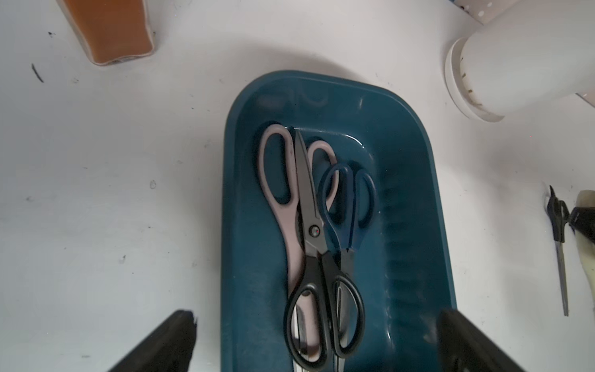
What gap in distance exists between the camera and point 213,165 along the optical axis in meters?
0.21

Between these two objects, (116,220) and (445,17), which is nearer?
(116,220)

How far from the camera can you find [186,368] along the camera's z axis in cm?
9.7

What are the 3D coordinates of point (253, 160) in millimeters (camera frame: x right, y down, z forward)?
(-35, -21, 222)

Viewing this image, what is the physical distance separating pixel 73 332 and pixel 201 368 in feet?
0.26

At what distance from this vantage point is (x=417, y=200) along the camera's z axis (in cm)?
22.1

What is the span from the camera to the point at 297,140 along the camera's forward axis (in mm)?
230

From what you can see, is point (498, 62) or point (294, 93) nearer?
point (294, 93)

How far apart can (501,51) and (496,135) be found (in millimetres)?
129

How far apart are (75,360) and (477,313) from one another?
35.1 cm

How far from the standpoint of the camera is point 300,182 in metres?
0.22

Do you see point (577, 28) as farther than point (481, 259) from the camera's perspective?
No

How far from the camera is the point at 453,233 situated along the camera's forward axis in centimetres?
29.6

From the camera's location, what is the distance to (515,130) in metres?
0.38

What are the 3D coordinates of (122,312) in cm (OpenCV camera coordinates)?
(-10.9, 7.3, 18.2)

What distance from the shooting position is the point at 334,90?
7.70 inches

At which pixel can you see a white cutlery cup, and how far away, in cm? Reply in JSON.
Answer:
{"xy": [539, 51], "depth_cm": 23.9}

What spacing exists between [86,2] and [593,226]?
355mm

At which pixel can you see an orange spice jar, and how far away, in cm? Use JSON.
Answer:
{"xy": [101, 6], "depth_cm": 15.1}

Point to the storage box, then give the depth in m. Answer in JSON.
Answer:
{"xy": [406, 183], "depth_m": 0.231}
